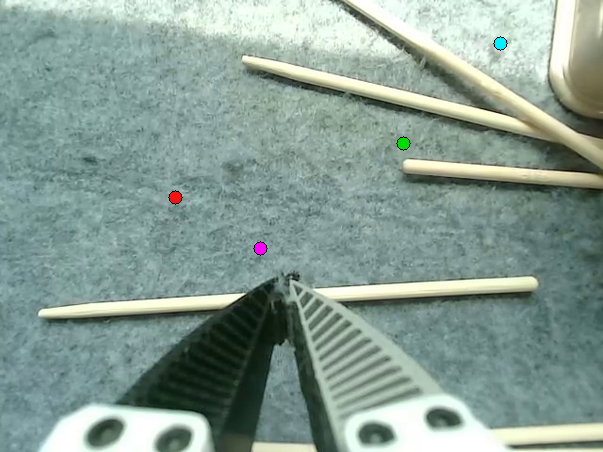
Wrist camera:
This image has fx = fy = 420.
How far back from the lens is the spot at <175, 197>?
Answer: 7.0 inches
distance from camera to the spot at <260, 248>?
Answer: 6.7 inches
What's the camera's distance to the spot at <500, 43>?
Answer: 7.0 inches
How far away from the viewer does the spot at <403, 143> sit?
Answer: 6.8 inches
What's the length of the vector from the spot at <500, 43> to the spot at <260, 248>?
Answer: 5.2 inches
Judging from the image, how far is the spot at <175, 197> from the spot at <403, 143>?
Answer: 3.8 inches
